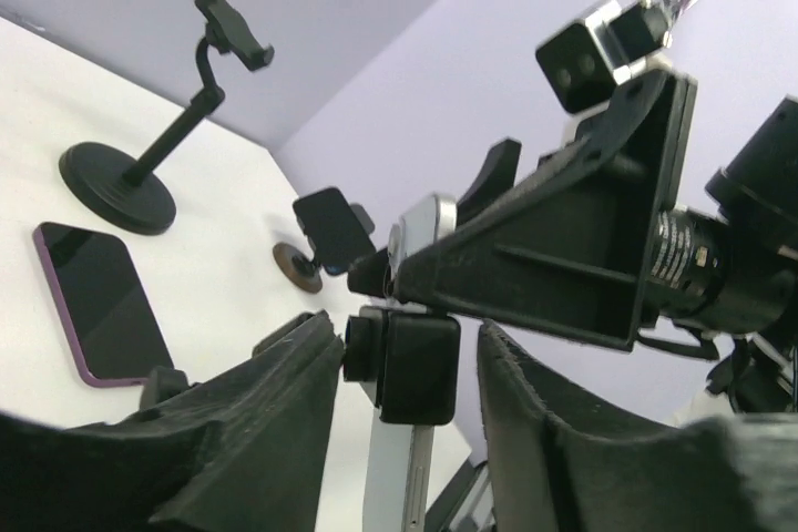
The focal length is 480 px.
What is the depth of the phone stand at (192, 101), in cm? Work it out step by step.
Physical span ≈ 21.7 cm
Edges: (96, 213), (251, 35)
Span in the image = √((251 - 96)² + (213 - 35)²) = 236 px
Depth = focal length × physical span / span in the image = 480 × 21.7 / 236 = 44.1 cm
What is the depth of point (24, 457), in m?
0.040
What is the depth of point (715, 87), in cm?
72.5
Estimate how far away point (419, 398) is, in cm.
15.1
